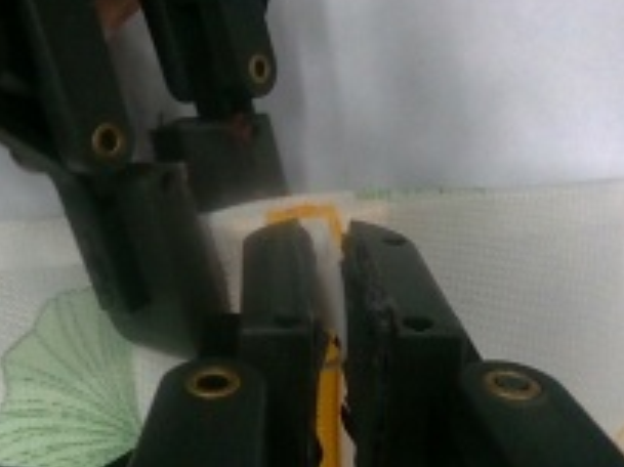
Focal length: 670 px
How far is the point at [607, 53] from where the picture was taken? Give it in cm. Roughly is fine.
19

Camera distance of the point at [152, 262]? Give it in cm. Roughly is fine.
11

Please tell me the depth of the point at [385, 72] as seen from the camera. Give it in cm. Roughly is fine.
17

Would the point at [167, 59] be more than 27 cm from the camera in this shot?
nope

